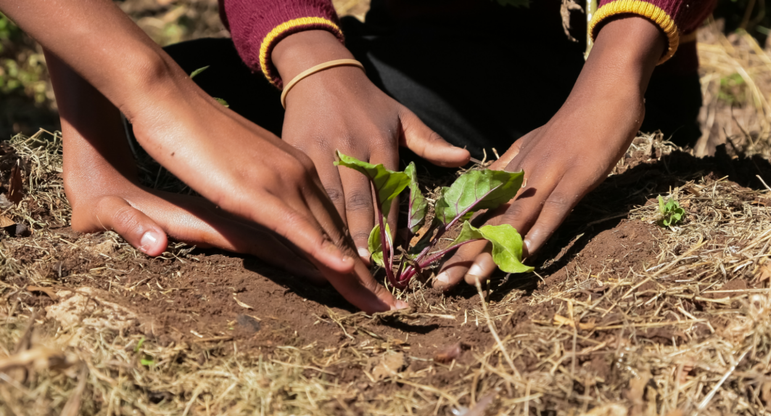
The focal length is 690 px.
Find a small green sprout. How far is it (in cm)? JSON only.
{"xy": [444, 218], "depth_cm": 36.7}
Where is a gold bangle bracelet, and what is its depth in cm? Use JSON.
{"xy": [314, 71], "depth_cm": 41.7}
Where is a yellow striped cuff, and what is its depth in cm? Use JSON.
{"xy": [280, 36], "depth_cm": 44.4}
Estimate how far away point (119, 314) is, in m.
0.32
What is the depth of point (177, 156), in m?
0.30
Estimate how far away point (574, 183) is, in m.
0.36
